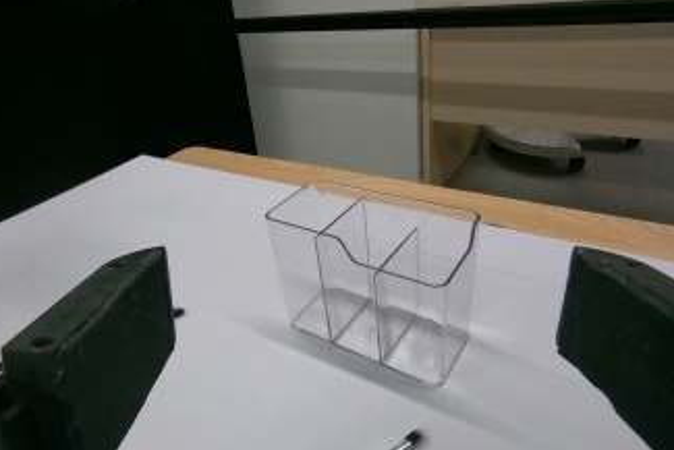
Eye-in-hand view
Guess how far the holder is from the lens.
approx. 32.6 cm
Would the holder make it through a 5.4 cm-wide passage? (Y/N)
N
